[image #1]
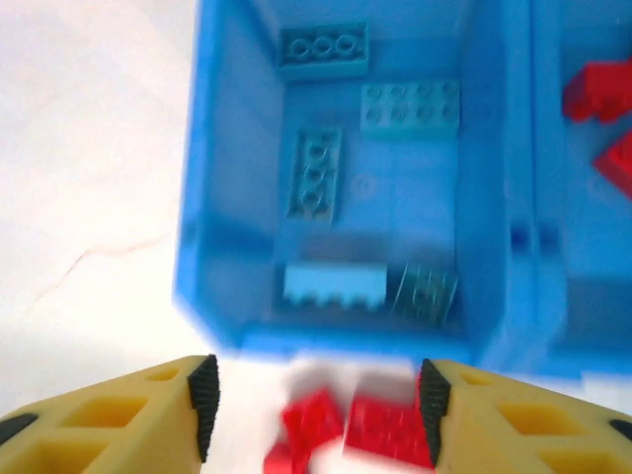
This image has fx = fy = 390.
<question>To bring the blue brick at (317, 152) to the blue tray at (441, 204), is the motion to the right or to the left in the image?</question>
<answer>Right</answer>
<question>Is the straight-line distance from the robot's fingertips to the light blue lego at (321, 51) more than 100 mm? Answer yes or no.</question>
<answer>Yes</answer>
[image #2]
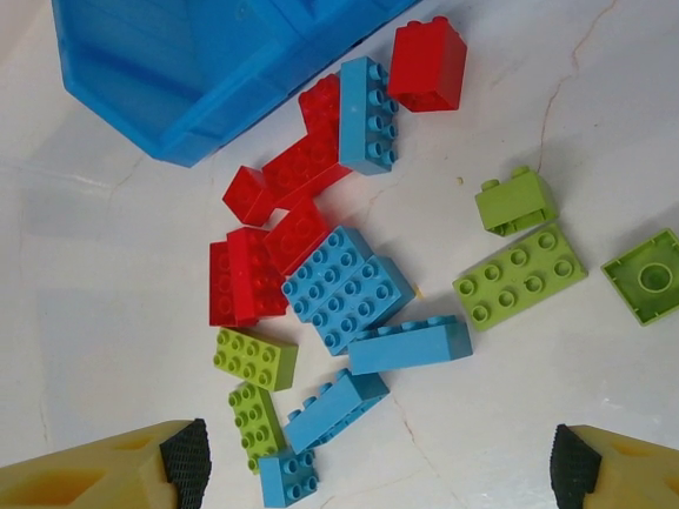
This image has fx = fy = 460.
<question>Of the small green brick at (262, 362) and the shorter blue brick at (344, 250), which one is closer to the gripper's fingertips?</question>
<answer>The shorter blue brick</answer>
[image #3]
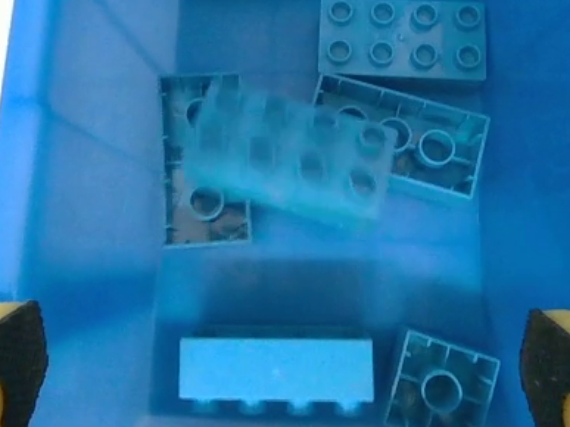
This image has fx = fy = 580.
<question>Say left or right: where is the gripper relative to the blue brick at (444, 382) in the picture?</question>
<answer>Left</answer>
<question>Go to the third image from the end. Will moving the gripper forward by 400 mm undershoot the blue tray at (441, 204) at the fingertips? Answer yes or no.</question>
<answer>No</answer>
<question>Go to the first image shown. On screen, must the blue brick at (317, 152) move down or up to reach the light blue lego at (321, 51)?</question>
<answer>Up</answer>
